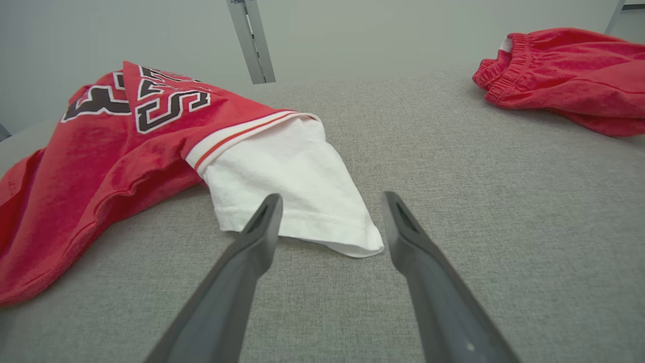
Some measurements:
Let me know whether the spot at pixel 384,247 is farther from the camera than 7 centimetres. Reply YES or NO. YES
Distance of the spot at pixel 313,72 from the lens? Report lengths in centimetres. Approximately 74.4 centimetres.
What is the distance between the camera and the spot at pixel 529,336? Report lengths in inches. Somewhere near 5.0 inches.
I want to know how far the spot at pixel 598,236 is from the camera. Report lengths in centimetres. Maybe 15.5 centimetres.
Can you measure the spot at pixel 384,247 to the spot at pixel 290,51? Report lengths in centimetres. 69.9 centimetres
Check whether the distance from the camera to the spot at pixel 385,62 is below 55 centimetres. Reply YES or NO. NO
